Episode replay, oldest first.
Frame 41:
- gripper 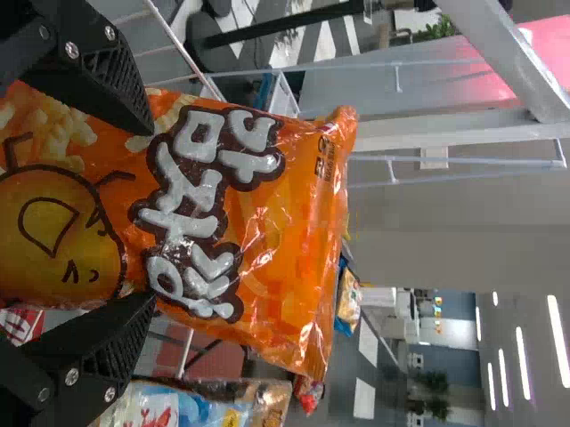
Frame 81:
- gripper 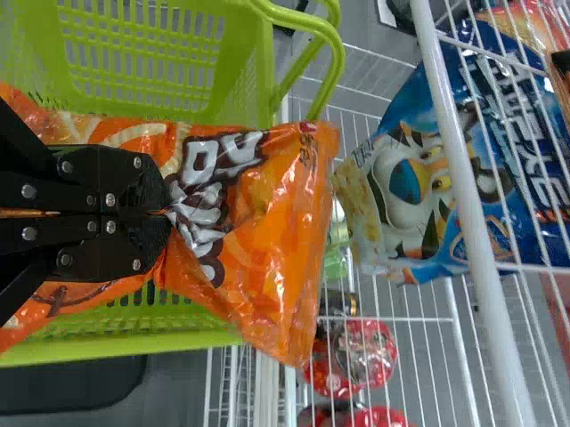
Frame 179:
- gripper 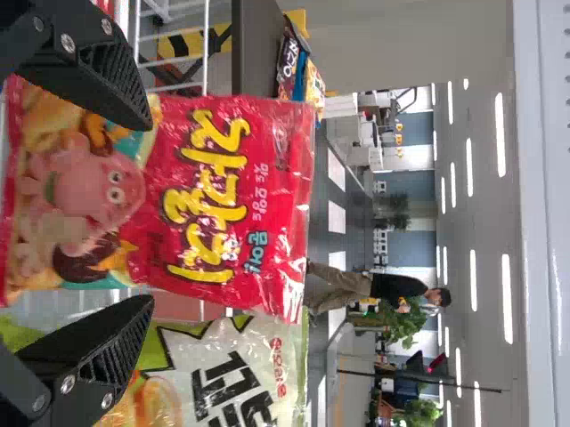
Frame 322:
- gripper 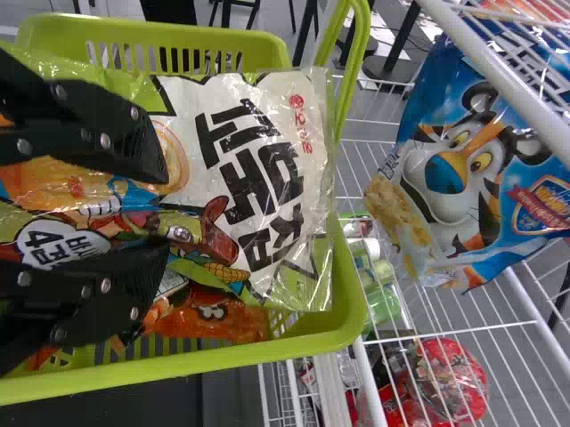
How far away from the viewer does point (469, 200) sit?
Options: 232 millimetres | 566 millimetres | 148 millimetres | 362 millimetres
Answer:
362 millimetres
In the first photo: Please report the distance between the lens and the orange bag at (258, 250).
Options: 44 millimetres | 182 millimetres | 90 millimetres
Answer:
182 millimetres
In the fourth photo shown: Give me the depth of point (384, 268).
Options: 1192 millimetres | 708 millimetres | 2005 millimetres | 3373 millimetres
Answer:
708 millimetres
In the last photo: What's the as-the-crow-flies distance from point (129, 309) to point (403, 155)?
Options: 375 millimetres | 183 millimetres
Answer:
375 millimetres
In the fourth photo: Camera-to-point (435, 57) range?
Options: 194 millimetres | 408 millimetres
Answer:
408 millimetres
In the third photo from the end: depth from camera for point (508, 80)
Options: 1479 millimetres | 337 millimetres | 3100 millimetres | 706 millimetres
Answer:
337 millimetres
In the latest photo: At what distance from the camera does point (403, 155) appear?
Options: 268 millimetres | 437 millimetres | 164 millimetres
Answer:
437 millimetres
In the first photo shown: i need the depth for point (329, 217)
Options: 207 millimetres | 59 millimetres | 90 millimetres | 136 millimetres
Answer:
207 millimetres
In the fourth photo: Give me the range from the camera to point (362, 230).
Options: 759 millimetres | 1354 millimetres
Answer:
759 millimetres
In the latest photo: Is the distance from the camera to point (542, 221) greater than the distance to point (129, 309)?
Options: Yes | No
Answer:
Yes
